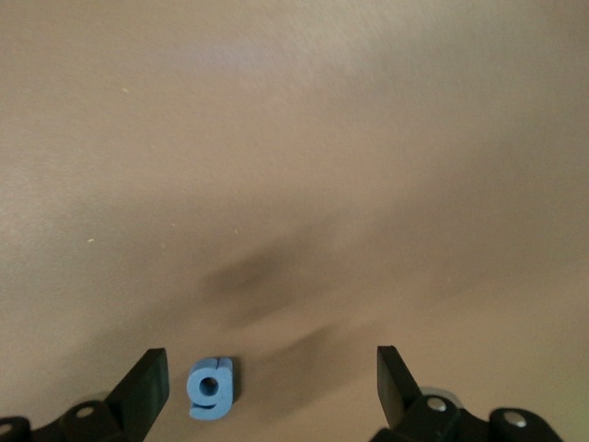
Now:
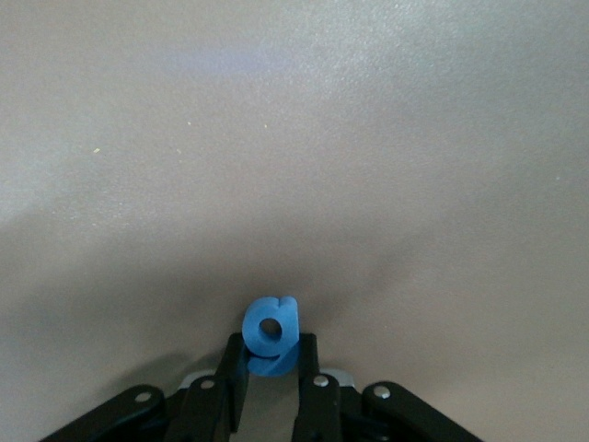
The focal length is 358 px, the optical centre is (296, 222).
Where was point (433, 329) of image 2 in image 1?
[353, 382]
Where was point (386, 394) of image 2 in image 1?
on the gripper
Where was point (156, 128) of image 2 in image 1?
[145, 227]
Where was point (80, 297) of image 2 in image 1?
[66, 356]
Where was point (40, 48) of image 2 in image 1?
[45, 155]
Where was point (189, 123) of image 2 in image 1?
[173, 225]
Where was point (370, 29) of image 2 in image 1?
[324, 166]
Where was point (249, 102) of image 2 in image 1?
[224, 213]
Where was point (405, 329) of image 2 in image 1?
[332, 382]
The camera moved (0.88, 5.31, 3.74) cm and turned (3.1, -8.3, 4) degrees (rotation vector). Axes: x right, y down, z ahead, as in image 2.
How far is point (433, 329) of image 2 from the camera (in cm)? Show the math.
Same point in image 1: (353, 382)
Lens distortion: small
Corrected for the turn = (353, 382) rotated by (-3.1, 8.3, -4) degrees = (423, 406)
Parallax in y = 406 - 329 = 77 px
Pixels from centre = 406 - 222 = 184 px
Depth = (focal length · move down - pixels from centre · move ahead) / parallax = (358 · 5.31 - 184 · 3.74) / 77 = (1900.98 - 688.16) / 77 = 1212.82 / 77 = 15.8 cm
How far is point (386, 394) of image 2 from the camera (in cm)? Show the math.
Same point in image 1: it moves with the camera, so can't triangulate
Depth ≈ 10.6 cm
